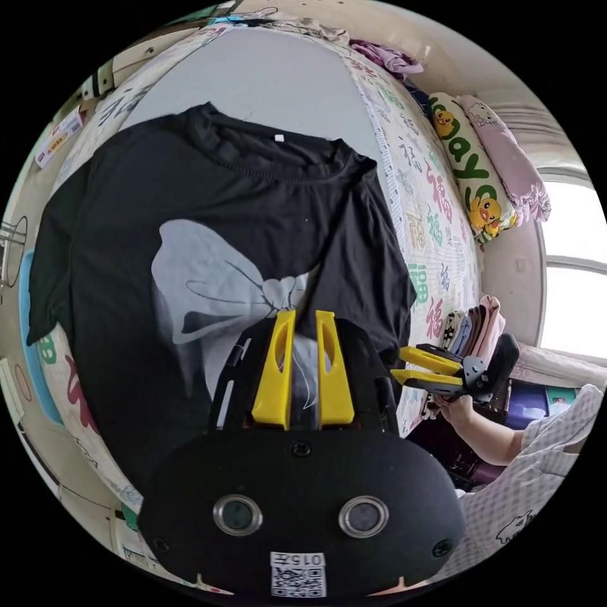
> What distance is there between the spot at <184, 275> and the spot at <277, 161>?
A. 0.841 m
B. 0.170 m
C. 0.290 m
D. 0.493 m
B
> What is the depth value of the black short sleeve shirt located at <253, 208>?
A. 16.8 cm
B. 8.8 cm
A
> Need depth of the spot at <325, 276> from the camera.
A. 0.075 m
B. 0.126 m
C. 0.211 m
C
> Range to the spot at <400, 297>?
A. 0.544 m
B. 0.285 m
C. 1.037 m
B
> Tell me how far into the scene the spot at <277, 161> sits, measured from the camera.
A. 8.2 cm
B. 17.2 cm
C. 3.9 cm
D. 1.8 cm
B
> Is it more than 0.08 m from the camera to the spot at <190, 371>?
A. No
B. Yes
B
